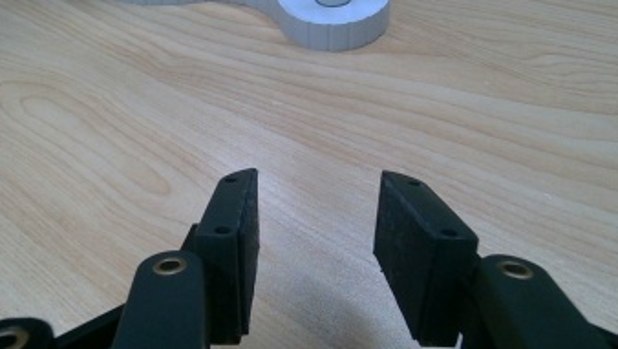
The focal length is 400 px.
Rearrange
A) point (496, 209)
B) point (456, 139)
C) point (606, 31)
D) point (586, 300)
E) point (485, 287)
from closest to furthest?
point (485, 287), point (586, 300), point (496, 209), point (456, 139), point (606, 31)

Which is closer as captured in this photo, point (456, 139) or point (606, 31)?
point (456, 139)

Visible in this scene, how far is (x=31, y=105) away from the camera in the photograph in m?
0.19

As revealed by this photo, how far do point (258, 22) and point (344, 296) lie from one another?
16.1cm

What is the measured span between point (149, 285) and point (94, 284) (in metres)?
0.08

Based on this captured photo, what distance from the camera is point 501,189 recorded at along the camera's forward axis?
15.1cm

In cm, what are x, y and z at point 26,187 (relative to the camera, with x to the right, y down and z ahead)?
(-11.6, 0.5, 15.5)

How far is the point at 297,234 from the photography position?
140 mm

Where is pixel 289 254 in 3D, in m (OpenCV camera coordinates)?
(-0.007, 0.028, 0.136)

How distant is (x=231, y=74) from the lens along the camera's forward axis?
19.6 cm

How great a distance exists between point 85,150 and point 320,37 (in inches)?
4.81

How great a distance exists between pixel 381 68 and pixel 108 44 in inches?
5.79

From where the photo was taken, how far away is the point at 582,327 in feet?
0.19

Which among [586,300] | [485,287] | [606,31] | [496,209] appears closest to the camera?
[485,287]

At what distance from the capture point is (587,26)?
8.35 inches

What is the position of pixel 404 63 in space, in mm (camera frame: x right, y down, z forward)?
(46, -54, 198)

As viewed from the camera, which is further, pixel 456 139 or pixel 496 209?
pixel 456 139

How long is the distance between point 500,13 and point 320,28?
0.331ft

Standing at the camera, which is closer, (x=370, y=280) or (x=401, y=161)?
(x=370, y=280)

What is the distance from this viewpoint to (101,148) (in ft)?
0.55

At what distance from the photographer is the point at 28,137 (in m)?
0.17

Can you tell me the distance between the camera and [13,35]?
22.3cm

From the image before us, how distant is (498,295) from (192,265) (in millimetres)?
51
